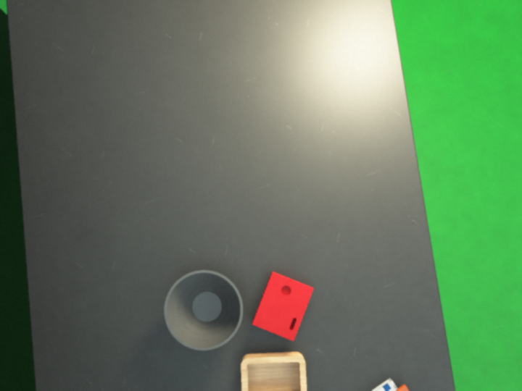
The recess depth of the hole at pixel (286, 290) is 0.5 cm.
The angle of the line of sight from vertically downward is 7°.
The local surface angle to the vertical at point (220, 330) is 34°.
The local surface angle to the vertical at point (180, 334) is 25°.
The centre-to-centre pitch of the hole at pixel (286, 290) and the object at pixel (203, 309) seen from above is 11.6 cm.
